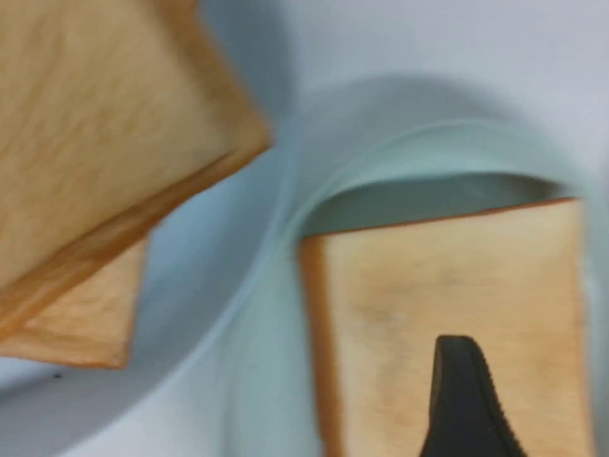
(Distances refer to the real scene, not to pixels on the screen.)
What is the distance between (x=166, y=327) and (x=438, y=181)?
0.392 ft

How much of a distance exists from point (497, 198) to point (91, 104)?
160 mm

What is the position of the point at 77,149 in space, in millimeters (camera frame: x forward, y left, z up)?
(140, 53, 19)

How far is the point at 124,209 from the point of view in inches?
5.72

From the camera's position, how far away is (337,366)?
6.98 inches

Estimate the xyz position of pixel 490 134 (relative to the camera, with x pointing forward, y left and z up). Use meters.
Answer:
(0.234, -0.077, 0.039)

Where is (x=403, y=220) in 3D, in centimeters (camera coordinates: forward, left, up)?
(21.8, -3.8, 0.3)

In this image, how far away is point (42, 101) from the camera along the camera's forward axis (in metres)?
0.137

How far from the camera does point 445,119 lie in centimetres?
23.5

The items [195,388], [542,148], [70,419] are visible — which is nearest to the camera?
[70,419]

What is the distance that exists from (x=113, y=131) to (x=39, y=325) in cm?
5.2

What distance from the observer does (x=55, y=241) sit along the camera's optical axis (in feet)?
0.456

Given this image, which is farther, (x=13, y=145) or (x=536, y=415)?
(x=536, y=415)

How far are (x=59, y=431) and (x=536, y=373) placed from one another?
0.495 feet

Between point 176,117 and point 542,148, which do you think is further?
point 542,148

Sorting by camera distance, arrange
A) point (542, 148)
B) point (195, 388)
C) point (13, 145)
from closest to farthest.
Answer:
point (13, 145) → point (195, 388) → point (542, 148)

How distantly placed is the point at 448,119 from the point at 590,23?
4.23 inches

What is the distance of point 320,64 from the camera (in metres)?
0.209

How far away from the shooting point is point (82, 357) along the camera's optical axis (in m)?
0.154

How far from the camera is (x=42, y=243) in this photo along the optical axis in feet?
0.453

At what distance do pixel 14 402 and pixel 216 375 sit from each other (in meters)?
0.058

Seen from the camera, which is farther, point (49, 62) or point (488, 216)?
point (488, 216)

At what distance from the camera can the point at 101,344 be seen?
155 mm
